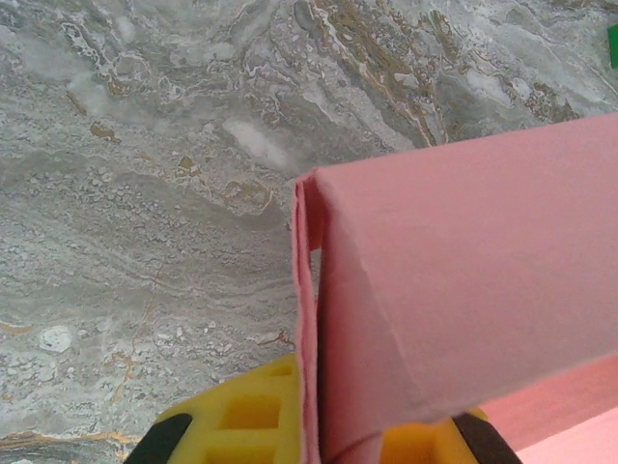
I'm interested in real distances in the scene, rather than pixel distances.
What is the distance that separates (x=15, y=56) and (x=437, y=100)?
0.202 meters

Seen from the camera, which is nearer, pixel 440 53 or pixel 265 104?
pixel 265 104

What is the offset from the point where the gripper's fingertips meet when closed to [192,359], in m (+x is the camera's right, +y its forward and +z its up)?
(-0.054, 0.070, -0.020)

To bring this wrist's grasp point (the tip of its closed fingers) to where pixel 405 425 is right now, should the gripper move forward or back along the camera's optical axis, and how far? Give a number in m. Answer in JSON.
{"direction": "back", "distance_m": 0.036}

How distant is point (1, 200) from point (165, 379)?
0.093 meters

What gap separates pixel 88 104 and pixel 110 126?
1.1 centimetres

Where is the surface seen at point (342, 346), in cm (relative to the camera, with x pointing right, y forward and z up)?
(0.5, 7.1, -2.1)

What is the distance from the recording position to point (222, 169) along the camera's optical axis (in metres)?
0.171

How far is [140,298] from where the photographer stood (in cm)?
15.6

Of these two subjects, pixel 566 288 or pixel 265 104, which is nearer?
pixel 566 288

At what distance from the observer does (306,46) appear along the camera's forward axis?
189 mm

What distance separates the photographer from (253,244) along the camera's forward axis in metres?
0.175

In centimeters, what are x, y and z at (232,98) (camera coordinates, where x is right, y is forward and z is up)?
(-3.7, 17.4, 6.2)

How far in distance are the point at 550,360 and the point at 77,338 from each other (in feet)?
0.516

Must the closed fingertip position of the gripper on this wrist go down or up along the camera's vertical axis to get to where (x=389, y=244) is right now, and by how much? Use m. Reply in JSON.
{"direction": "up", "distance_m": 0.033}

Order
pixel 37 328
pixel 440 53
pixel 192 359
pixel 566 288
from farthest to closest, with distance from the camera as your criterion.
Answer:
pixel 440 53 > pixel 192 359 > pixel 37 328 > pixel 566 288

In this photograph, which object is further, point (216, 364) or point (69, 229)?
point (216, 364)

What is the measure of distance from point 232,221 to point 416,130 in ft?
0.384

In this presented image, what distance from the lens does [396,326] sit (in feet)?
0.217

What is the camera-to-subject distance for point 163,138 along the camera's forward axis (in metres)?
0.161

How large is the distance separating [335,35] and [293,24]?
0.024m

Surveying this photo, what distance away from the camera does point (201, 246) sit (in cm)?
16.6

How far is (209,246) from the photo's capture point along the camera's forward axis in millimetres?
167

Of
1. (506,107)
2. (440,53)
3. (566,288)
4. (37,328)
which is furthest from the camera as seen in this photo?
(506,107)

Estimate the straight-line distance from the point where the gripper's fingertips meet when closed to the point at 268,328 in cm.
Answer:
8.7

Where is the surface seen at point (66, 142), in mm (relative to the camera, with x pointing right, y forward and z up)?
(-97, 147, 35)

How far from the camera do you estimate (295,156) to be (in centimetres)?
18.5
